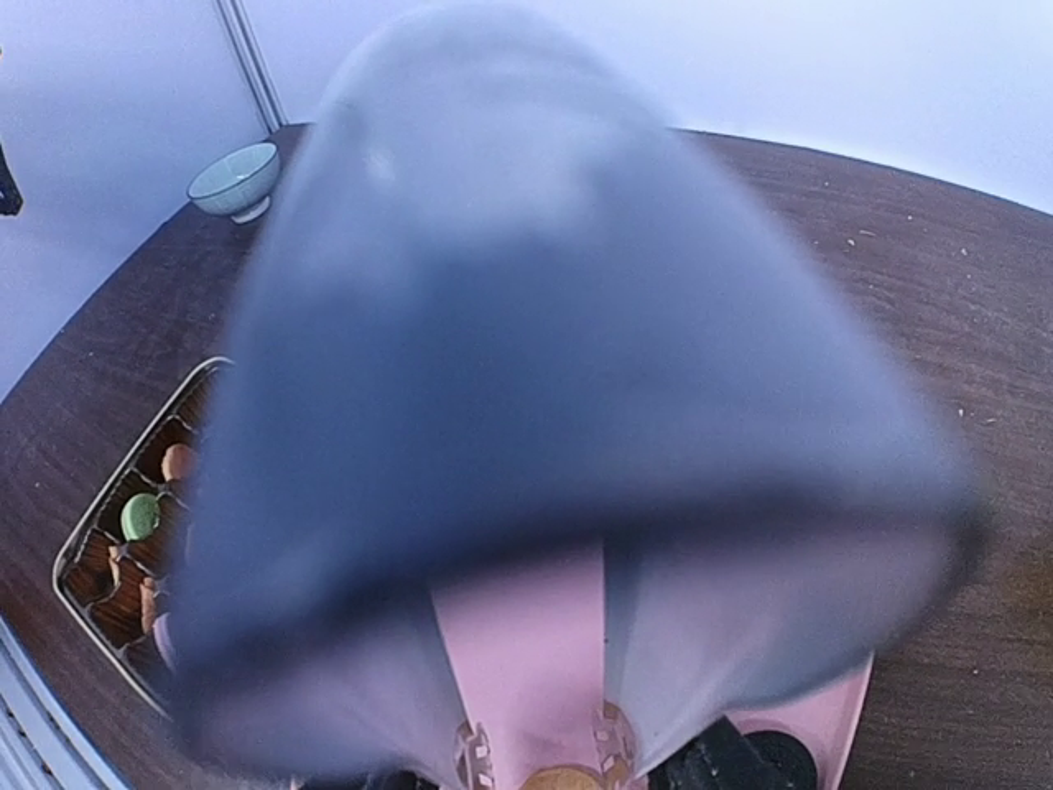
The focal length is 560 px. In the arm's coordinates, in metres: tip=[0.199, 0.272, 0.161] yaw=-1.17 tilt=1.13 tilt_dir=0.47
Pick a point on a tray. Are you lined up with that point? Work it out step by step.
Tray: pixel (101, 575)
Spot straight below the gripper: (597, 745)
Error right in the image ~ -0.280 m
Error up in the image ~ 0.061 m
Image right, in the arm's axes = (cos(yaw), sin(yaw)) = (cos(-1.17), sin(-1.17)) = (0.390, -0.921)
Image up, in the arm's axes = (-sin(yaw), cos(yaw)) = (0.921, 0.390)
Move = error right * image right + error up * image up = -0.280 * (0.390, -0.921) + 0.061 * (0.921, 0.390) = (-0.053, 0.282) m
Goal = tip + move = (0.199, 0.272) + (-0.053, 0.282) = (0.146, 0.554) m
Length of the move = sqrt((-0.053)**2 + 0.282**2) = 0.287 m
Lined up (within 0.02 m)? 0.287 >= 0.02, so no
